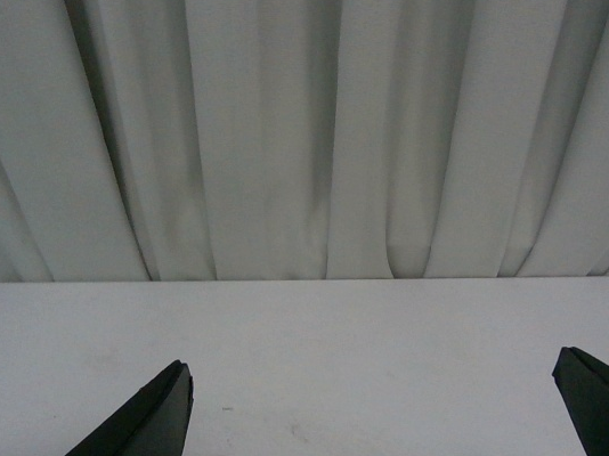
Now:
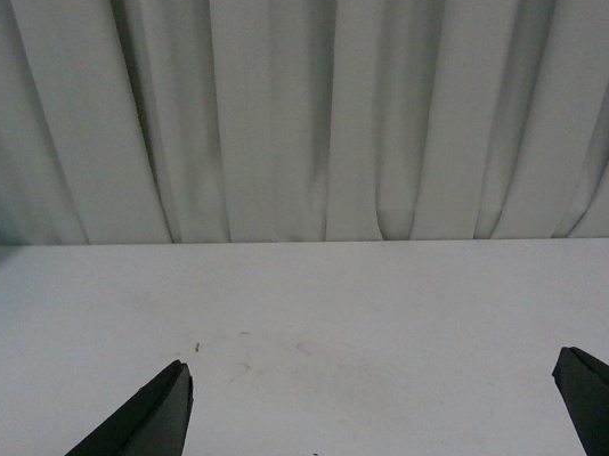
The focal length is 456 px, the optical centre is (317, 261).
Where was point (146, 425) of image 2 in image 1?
on the gripper
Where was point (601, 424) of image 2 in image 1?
on the gripper
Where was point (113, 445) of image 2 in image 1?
on the gripper
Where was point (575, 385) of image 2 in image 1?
on the gripper
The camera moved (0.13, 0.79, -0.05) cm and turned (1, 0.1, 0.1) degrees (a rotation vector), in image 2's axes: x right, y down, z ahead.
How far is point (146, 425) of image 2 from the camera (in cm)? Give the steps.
Same point in image 1: it moves with the camera, so can't triangulate
Estimated depth ≈ 7.9 cm
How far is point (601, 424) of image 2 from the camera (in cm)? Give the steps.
Same point in image 1: it moves with the camera, so can't triangulate
Estimated depth ≈ 8.6 cm
